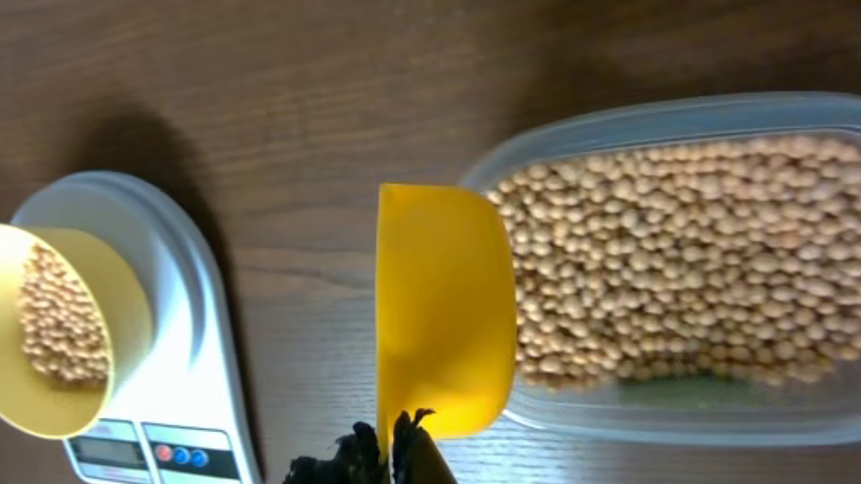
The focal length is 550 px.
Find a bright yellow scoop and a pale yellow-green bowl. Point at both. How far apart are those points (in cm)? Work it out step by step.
Bright yellow scoop: at (444, 285), depth ≈ 11.2 cm
Pale yellow-green bowl: at (49, 412), depth ≈ 30.9 cm
Offset in the image plane ≈ 21.1 cm
Depth offset = 30.9 - 11.2 = 19.7 cm
Total distance = √(offset in the image plane² + depth offset²) = √(21.1² + 19.7²) = 28.9 cm
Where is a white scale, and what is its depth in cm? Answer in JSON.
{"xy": [166, 446], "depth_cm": 35.8}
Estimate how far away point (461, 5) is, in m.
0.252
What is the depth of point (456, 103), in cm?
26.4
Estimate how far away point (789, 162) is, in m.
0.189
